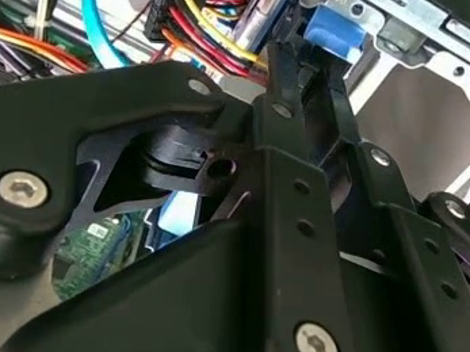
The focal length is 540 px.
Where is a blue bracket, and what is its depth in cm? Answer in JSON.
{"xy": [333, 30], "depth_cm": 15.0}
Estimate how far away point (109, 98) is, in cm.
9.6
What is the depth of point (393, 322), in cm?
8.4
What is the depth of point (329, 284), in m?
0.075
